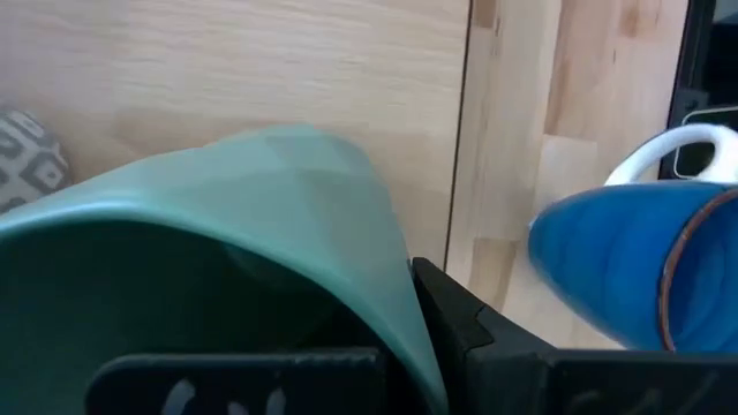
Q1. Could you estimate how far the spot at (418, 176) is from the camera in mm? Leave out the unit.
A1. 173

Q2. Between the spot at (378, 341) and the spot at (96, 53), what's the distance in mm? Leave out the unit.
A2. 156

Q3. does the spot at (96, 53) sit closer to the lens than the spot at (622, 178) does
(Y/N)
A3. Y

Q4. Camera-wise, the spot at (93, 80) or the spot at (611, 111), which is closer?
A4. spot at (93, 80)

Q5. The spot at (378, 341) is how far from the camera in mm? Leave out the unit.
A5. 61

